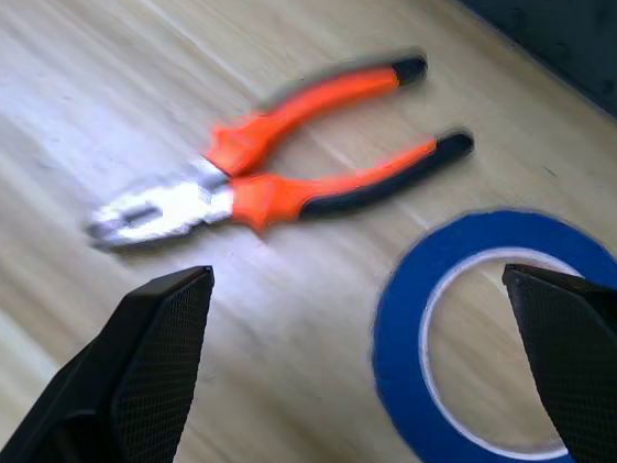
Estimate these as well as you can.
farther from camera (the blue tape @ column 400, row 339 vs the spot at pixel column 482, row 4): The spot at pixel column 482, row 4.
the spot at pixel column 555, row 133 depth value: 0.216m.
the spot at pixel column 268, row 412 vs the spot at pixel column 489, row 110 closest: The spot at pixel column 268, row 412.
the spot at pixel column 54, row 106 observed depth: 0.196m.
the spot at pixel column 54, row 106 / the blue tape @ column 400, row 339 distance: 0.182m.
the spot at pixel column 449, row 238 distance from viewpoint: 0.187m.
